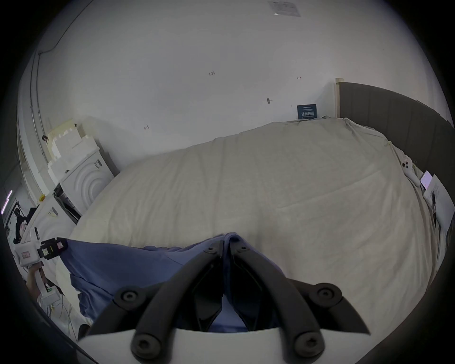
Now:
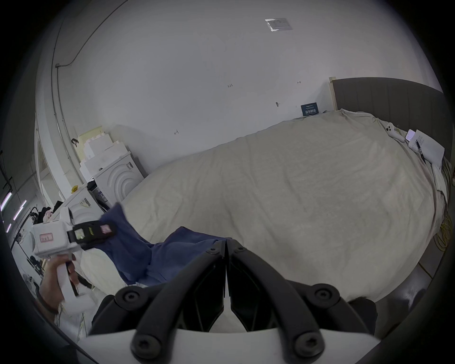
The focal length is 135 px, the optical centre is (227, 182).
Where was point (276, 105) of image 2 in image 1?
[267, 102]
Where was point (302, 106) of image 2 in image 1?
[298, 107]
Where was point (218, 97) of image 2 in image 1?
[196, 87]
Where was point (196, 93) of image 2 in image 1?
[171, 82]
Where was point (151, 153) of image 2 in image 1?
[121, 149]
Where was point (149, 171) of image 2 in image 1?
[120, 169]
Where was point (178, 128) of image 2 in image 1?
[148, 123]
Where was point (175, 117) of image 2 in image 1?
[146, 110]
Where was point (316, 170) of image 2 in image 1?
[307, 235]
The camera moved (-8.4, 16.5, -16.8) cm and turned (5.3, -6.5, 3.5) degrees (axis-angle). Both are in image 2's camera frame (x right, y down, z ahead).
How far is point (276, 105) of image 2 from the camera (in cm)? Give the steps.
In image 1: (267, 102)
Lens distortion: too large to triangulate
Estimated depth ≈ 102.1 cm
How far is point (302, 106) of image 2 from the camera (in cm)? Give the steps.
In image 1: (298, 107)
Lens distortion: too large to triangulate
Estimated depth ≈ 99.3 cm
